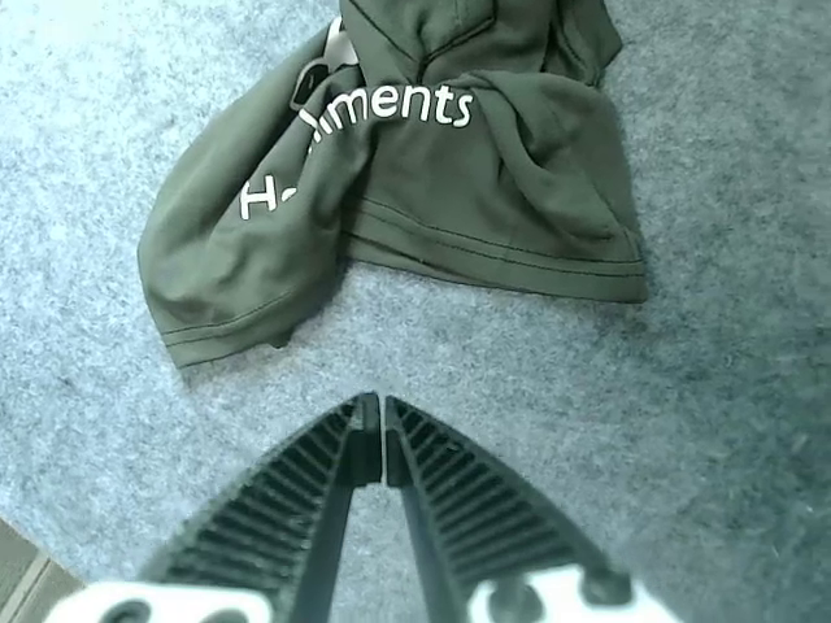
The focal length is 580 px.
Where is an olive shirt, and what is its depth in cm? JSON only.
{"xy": [429, 170], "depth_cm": 25.7}
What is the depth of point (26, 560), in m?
1.153
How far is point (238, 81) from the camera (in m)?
0.305
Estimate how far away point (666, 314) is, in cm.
26.4
